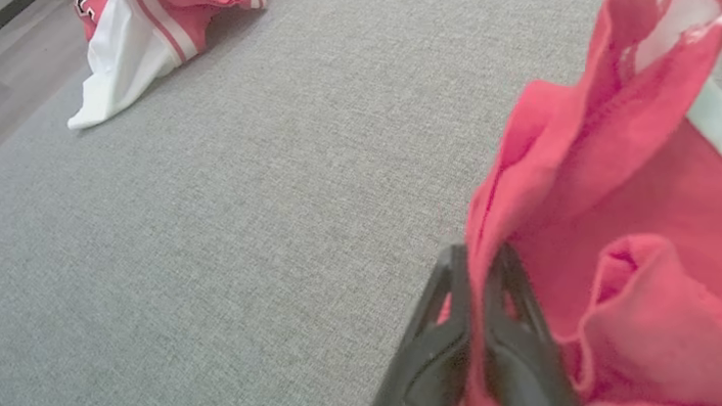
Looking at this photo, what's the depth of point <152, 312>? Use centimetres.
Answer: 25.7 centimetres
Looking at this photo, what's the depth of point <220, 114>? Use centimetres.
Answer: 32.8 centimetres
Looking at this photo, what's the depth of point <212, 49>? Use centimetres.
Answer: 38.8 centimetres
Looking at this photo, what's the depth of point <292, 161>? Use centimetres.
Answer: 27.0 centimetres
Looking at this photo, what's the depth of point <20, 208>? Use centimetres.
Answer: 37.9 centimetres
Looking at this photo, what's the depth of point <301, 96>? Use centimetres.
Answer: 30.1 centimetres
